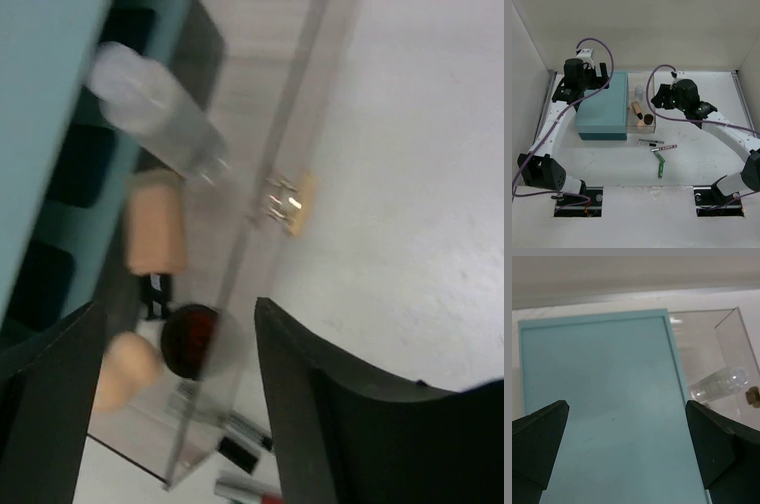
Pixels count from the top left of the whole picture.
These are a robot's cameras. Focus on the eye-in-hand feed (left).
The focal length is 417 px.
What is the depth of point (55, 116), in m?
0.266
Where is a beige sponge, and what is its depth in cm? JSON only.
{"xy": [124, 370], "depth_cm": 26.2}
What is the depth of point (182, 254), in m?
0.281
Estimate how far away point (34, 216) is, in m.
0.260
